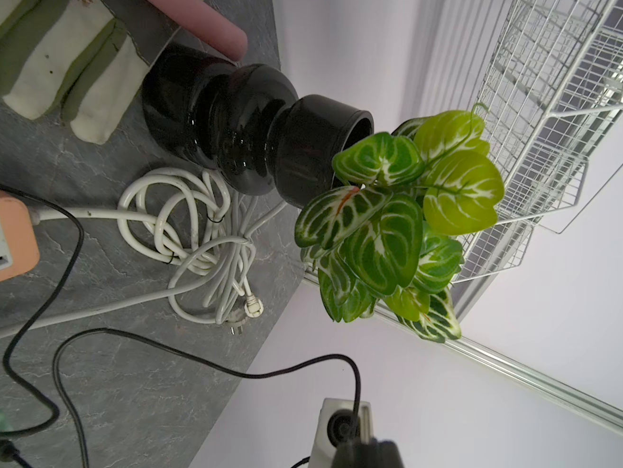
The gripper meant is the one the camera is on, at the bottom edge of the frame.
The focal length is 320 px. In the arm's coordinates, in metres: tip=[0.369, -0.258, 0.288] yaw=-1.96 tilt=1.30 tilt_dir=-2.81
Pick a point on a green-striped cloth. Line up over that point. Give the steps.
Green-striped cloth: pixel (35, 55)
Going straight down, the gripper lands: left of the picture
Gap right in the picture ≈ 0.104 m
Gap up in the picture ≈ -0.036 m
Picture right, in the arm's axes = (cos(yaw), sin(yaw)) = (cos(-1.96), sin(-1.96)) = (-0.379, -0.925)
Picture up, in the arm's axes = (-sin(yaw), cos(yaw)) = (0.925, -0.379)
Move = gap right * picture right + gap up * picture up = 0.104 * (-0.379, -0.925) + (-0.036) * (0.925, -0.379) = (-0.073, -0.083) m
New position = tip + move = (0.369, -0.258) + (-0.073, -0.083) = (0.296, -0.341) m
Length of the move = sqrt((-0.073)^2 + (-0.083)^2) = 0.111 m
Lined up before moving (within 0.02 m)? 0.111 >= 0.02, so no
